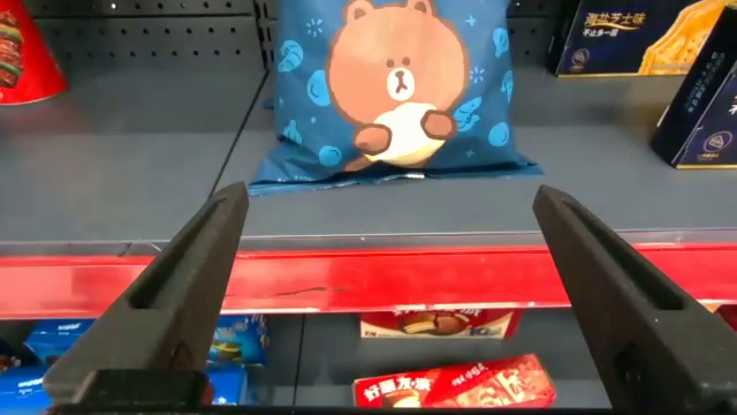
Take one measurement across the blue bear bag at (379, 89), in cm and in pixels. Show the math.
True span: about 17.0 cm
Opposite edges: (274, 97), (513, 79)
Span in pixels = sqrt((513 - 274)^2 + (97 - 79)^2) = 240 px
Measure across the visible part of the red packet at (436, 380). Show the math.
True span: about 25.8 cm
Opposite edges: (356, 380), (549, 380)
Span in pixels = 549 - 356 = 193 px
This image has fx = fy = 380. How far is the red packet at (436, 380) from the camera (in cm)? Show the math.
Distance from the camera = focal length * true span / span in pixels = 380 * 25.8 / 193 = 50.8 cm
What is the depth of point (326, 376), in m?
0.62
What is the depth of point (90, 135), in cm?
34.0
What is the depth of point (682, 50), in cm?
44.0
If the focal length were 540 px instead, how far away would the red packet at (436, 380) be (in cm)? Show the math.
Distance from the camera = focal length * true span / span in pixels = 540 * 25.8 / 193 = 72.2 cm
